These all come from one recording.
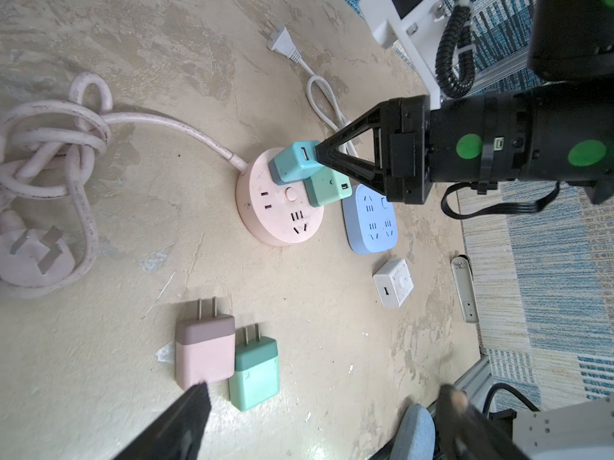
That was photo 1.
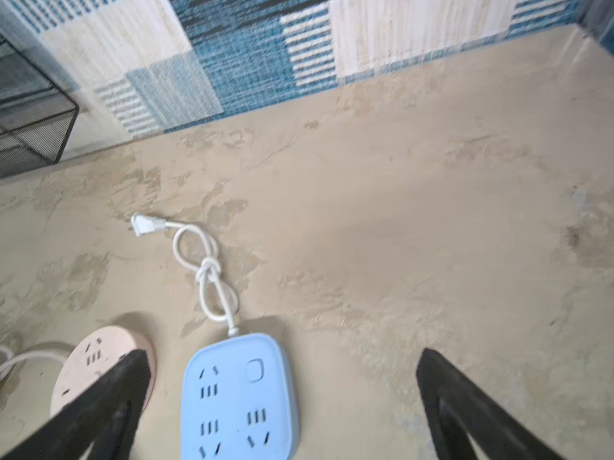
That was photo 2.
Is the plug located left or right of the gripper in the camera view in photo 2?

Left

